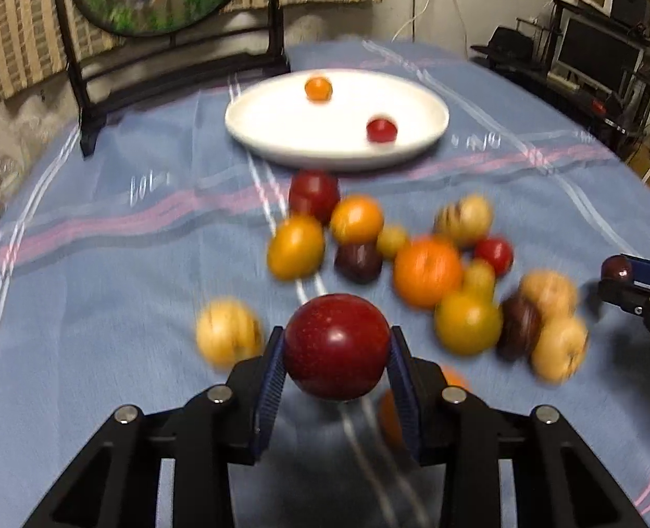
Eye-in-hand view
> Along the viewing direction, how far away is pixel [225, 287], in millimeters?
Its depth is about 214 millimeters.
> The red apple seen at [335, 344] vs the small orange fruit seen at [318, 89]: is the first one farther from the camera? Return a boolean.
false
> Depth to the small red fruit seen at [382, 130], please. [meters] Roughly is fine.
I'd estimate 0.30 meters.
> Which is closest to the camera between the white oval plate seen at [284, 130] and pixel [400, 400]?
Pixel [400, 400], by the look of it.
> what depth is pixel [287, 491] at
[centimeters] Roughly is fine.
About 13 centimeters.
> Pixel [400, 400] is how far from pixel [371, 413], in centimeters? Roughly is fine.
About 8 centimeters, straight-line.
